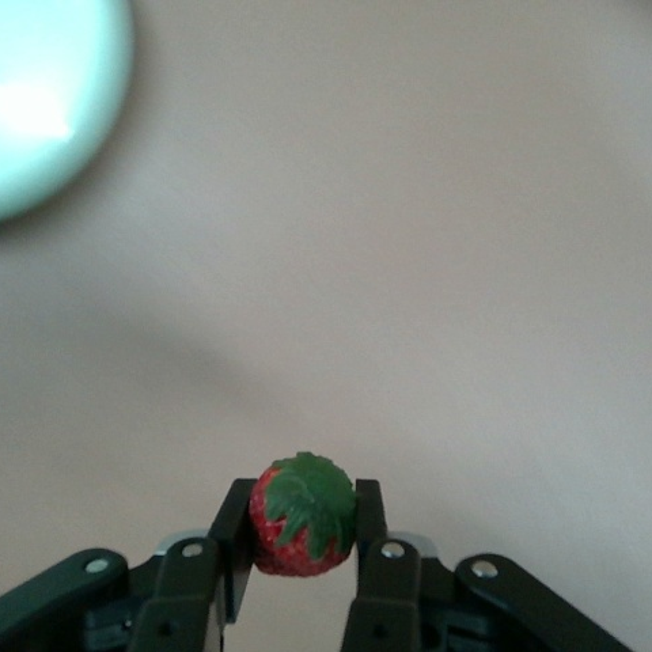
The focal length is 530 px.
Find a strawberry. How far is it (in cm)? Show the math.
Position in the image: (302, 522)
Endpoints: (303, 453), (303, 576)
Size in pixels = 576 - 453 = 123 px
Physical size ≈ 3.0 cm
Depth = focal length × physical size / size in pixels = 530 × 3.0 / 123 = 12.9 cm
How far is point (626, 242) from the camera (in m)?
0.30
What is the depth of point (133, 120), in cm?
29.8
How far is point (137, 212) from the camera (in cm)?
29.7
